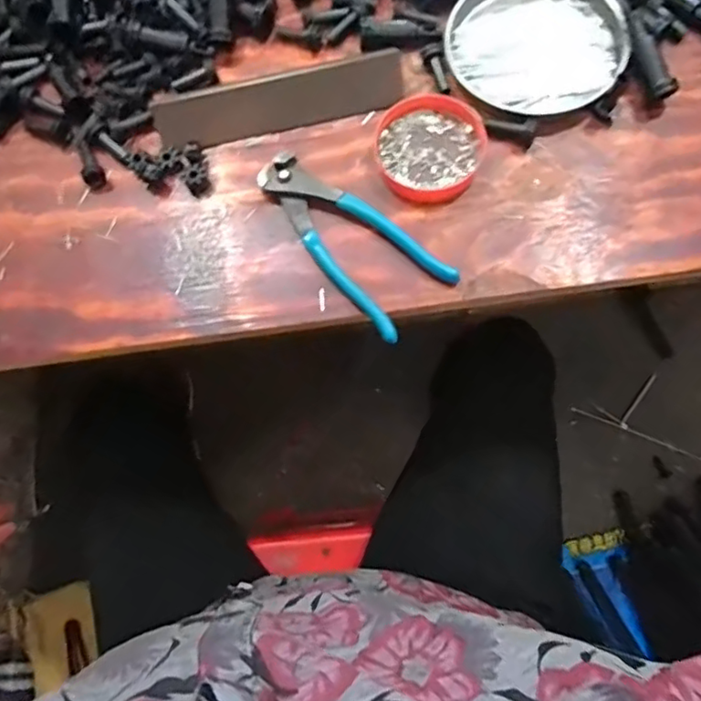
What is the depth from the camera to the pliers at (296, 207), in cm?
42.8
